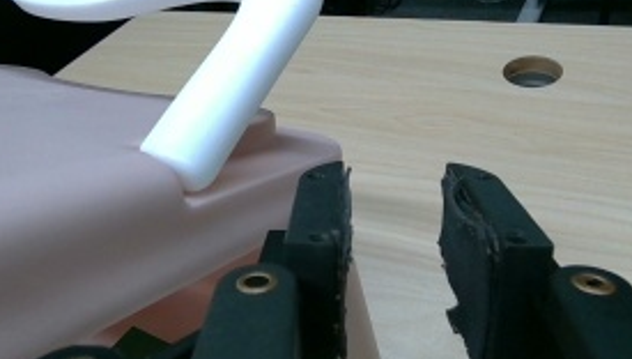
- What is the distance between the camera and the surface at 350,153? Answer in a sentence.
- The camera is 16in from the surface at 350,153.
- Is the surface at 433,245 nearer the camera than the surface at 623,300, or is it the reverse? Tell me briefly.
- Going with the surface at 623,300.
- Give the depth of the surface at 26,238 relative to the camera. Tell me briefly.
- About 3in from the camera.
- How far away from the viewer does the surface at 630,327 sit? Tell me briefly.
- Depth: 2in.
